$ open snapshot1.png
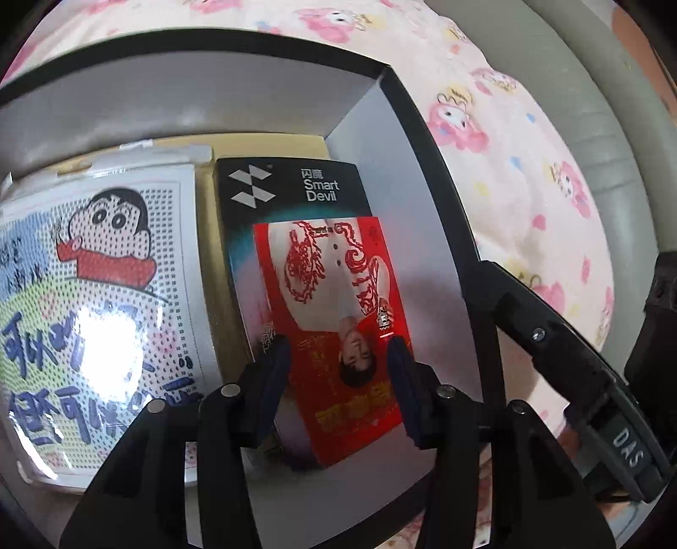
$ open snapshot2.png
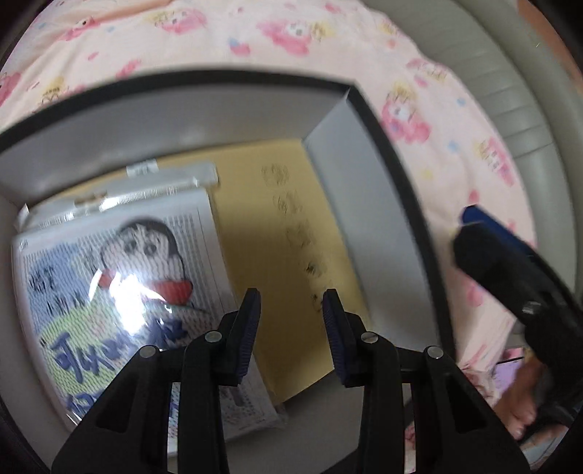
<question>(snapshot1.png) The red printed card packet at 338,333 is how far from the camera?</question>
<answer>148 mm</answer>
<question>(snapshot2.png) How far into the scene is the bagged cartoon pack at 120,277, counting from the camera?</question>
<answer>100 mm</answer>
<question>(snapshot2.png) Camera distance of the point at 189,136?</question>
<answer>137 mm</answer>
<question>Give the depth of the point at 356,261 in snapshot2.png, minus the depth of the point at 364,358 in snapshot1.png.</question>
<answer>46 mm</answer>
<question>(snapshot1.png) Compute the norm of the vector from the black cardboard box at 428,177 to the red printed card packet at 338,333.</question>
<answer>110 mm</answer>
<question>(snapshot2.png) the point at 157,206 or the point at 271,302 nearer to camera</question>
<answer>The point at 157,206</answer>
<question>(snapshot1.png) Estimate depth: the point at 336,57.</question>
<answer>122 mm</answer>
